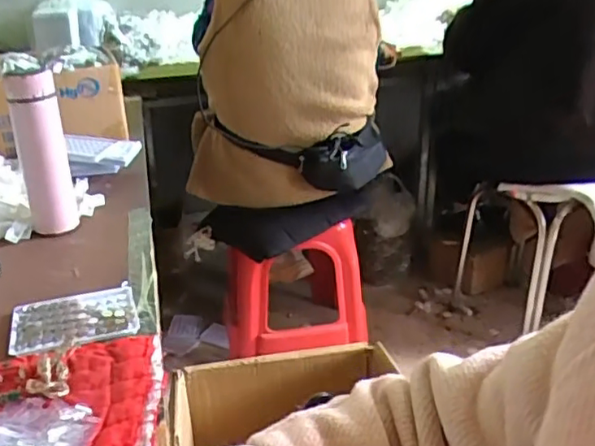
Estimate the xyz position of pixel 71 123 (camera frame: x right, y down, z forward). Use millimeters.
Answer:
(-462, -204, 1186)

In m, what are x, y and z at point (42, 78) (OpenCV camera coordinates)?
(-0.339, -0.193, 0.772)

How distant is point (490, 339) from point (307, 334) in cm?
57.7

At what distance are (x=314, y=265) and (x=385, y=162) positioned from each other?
36.6cm

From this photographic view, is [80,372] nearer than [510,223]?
Yes

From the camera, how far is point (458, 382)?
0.348 m

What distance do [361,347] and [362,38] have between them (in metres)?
0.746

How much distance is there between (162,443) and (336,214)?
3.379 feet

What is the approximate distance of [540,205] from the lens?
1.634 metres

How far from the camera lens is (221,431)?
0.918 metres

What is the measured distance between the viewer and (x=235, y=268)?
4.605ft

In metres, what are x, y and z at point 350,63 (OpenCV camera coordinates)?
(0.115, -0.349, 1.334)

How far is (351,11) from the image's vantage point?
1.281m

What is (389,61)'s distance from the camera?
187.3cm

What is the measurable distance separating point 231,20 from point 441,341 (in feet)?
3.522

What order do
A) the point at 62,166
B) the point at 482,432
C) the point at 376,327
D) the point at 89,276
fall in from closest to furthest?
1. the point at 482,432
2. the point at 89,276
3. the point at 62,166
4. the point at 376,327

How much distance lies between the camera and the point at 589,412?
0.753 feet

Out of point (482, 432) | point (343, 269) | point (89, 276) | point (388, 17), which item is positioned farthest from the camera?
point (388, 17)

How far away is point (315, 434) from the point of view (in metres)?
0.352

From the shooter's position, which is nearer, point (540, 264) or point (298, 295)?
point (540, 264)

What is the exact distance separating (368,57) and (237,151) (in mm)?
370

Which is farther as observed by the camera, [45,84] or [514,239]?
[514,239]

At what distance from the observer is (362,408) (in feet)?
1.216
